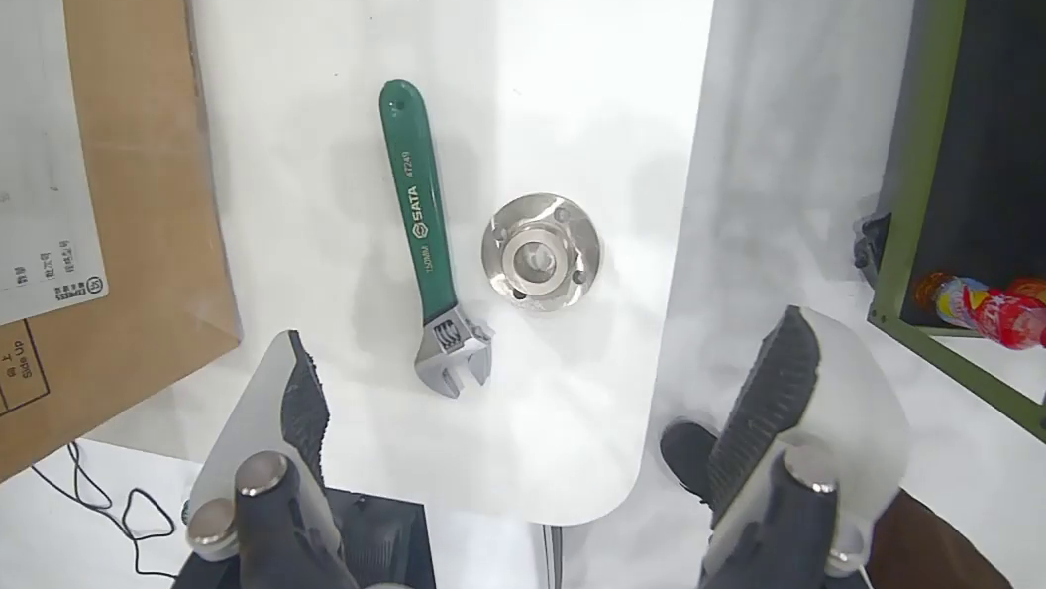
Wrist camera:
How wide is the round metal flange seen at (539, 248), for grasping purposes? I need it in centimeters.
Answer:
5.8cm
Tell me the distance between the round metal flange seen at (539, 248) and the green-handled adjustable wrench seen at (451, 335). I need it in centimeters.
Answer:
6.4cm
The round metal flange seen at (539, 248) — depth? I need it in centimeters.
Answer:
22.5cm
